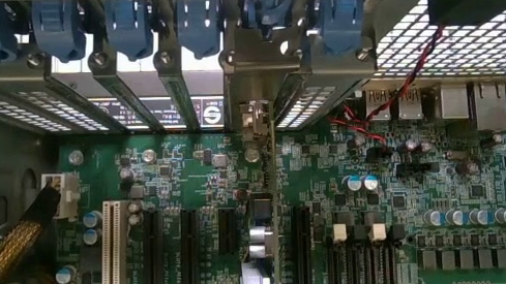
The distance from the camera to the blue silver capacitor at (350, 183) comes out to 8.9 inches.
